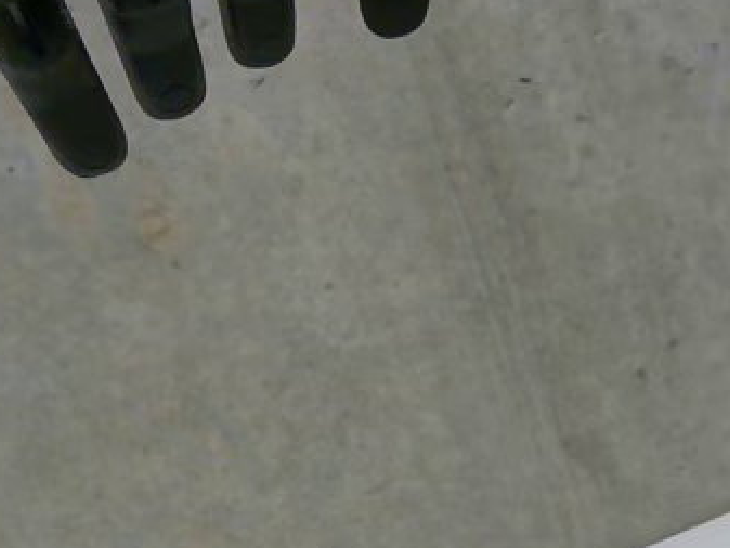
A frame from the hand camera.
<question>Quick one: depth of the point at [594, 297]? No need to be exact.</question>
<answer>73 cm</answer>
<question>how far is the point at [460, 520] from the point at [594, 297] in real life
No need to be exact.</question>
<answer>23 cm</answer>
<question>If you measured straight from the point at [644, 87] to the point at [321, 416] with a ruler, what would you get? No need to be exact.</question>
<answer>40 cm</answer>
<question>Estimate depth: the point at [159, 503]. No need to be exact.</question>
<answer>69 cm</answer>
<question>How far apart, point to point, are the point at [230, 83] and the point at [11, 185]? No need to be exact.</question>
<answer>18 cm</answer>
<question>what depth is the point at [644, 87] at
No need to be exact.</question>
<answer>74 cm</answer>
